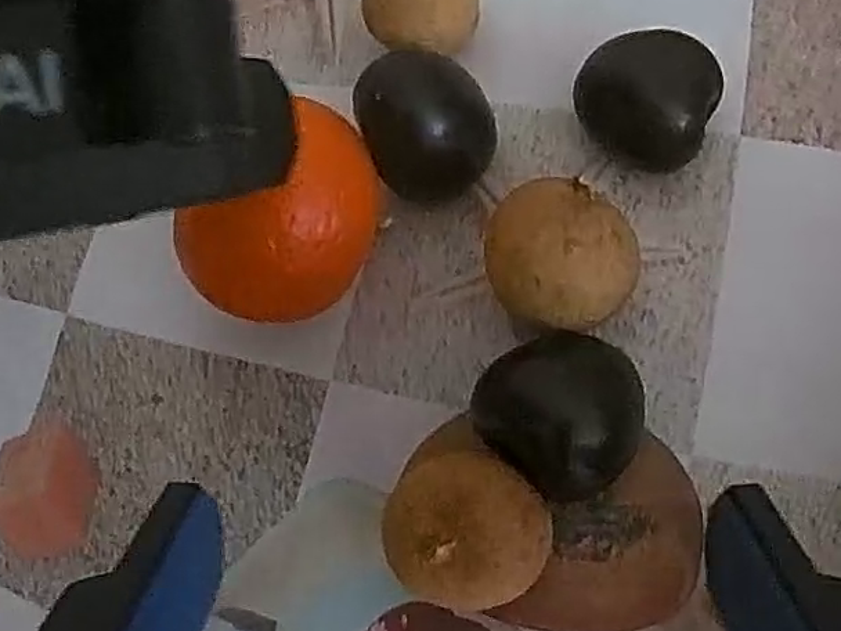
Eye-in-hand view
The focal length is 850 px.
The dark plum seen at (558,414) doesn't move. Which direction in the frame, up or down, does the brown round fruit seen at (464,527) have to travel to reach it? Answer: up
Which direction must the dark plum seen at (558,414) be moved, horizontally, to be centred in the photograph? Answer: left
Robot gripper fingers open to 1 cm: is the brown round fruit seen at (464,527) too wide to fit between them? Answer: Yes.
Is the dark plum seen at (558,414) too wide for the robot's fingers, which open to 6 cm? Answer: No.
